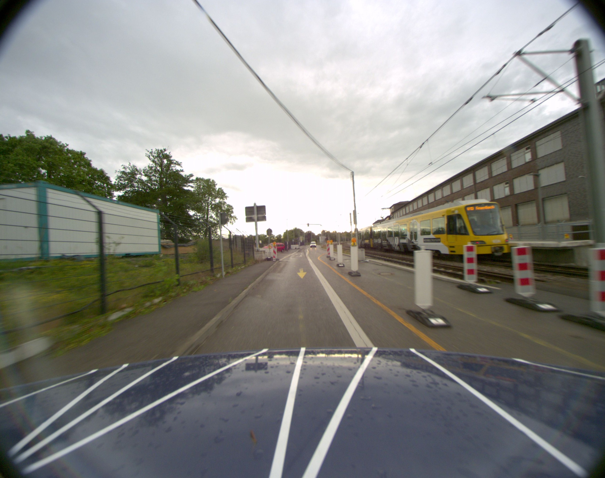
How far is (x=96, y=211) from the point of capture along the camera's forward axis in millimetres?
9492

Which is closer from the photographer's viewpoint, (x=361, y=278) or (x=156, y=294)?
(x=156, y=294)

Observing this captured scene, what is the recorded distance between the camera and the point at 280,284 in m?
8.44

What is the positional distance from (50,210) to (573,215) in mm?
49225

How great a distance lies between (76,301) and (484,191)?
57318mm

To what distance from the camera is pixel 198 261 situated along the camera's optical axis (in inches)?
477

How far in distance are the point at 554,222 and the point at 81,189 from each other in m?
71.5

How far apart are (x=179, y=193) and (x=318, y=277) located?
5511cm

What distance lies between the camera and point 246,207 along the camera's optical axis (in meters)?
19.4

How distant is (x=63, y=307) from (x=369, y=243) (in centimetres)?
3156

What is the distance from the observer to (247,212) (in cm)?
1946

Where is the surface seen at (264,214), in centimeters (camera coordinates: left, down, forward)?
(354, -249, 1941)

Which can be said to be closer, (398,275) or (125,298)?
(125,298)

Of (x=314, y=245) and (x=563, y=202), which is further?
(x=314, y=245)

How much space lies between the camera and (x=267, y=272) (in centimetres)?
1112

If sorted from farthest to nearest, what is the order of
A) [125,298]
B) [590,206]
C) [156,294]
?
[590,206] → [156,294] → [125,298]

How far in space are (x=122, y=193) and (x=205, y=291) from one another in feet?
183

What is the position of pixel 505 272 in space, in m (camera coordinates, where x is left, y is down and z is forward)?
(-9.13, 1.40, 9.62)

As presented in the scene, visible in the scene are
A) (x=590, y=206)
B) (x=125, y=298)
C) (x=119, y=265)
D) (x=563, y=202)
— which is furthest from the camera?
(x=563, y=202)

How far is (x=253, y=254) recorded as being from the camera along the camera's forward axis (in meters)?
16.5

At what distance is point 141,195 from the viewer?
1852 inches

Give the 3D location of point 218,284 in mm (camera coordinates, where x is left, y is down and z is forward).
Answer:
(3458, 1745, 8587)

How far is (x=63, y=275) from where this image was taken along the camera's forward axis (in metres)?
6.01
